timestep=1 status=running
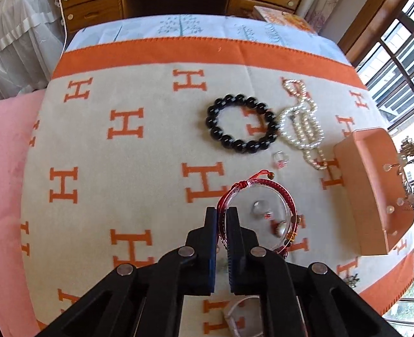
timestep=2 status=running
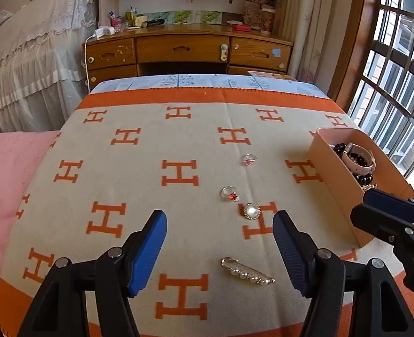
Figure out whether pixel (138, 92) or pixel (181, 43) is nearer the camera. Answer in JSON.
{"result": "pixel (138, 92)"}

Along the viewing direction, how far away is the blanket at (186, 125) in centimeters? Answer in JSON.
{"result_cm": 32.0}

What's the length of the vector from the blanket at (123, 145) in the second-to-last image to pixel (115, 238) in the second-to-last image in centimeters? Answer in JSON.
{"result_cm": 10.5}

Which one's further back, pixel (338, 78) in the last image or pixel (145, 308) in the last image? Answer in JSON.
{"result": "pixel (338, 78) in the last image"}

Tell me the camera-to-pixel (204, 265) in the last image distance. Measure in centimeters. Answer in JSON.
{"result_cm": 16.9}

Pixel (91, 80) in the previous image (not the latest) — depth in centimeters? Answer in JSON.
{"result_cm": 24.2}

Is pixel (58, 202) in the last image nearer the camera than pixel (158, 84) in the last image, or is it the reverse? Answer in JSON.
{"result": "pixel (58, 202) in the last image"}

